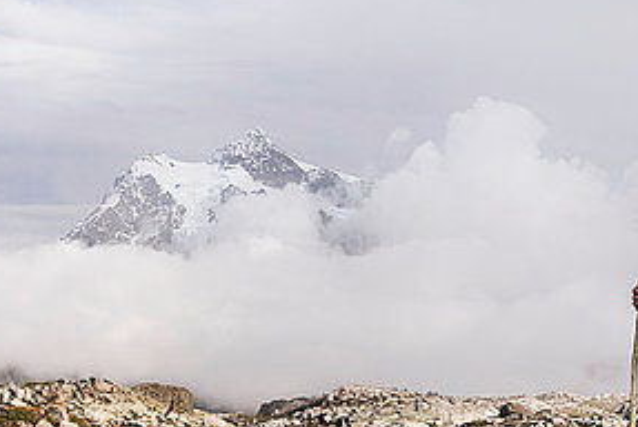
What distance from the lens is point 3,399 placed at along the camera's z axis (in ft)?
121

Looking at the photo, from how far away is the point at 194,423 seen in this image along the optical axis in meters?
47.8

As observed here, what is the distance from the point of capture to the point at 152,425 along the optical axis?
3945 centimetres

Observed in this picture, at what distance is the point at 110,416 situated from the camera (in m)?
38.1

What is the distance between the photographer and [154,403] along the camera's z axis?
179ft

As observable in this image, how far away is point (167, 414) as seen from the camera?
1881 inches
